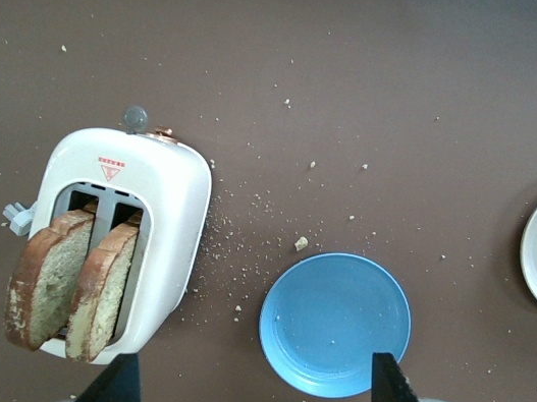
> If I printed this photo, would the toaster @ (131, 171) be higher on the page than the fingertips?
Yes.
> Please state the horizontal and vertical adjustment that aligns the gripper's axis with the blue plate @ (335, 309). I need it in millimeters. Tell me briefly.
Move the gripper 82 millimeters right and 101 millimeters down.
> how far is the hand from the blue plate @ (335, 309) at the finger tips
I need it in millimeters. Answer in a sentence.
The straight-line distance between the gripper tips and the blue plate @ (335, 309) is 380 millimeters.
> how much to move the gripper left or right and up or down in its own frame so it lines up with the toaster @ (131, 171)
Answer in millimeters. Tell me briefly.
Move the gripper 122 millimeters left and 82 millimeters up.
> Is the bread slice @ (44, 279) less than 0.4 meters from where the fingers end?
yes
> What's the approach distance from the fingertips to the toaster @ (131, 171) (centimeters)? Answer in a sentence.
The remaining forward travel before the fingers are even with the toaster @ (131, 171) is 19.1 centimeters.
